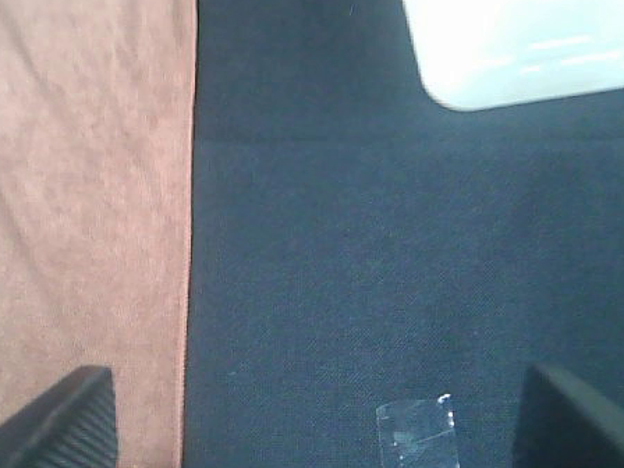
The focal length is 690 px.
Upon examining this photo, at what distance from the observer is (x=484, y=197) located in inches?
18.66

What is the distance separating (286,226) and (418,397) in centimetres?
14.2

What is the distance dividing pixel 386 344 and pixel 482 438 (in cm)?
7.9

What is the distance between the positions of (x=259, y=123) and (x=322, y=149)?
0.166 ft

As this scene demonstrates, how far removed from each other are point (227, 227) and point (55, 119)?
15.6cm

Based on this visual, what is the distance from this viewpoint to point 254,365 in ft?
1.436

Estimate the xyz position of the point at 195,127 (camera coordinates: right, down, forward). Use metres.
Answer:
(-0.084, -0.077, 0.504)

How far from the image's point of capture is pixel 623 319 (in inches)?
17.25

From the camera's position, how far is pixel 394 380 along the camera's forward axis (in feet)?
1.413

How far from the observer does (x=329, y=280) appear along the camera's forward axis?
456 millimetres

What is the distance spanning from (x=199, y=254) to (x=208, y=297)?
31mm

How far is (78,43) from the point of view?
53.3cm

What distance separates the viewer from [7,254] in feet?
1.541

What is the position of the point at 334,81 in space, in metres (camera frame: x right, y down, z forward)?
(0.017, -0.112, 0.513)

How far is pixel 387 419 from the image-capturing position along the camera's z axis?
1.385 feet

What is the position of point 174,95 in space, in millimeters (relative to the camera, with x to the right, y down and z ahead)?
(-101, -102, 514)

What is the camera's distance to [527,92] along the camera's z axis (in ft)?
1.576

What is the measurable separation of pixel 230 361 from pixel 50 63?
26.9 cm
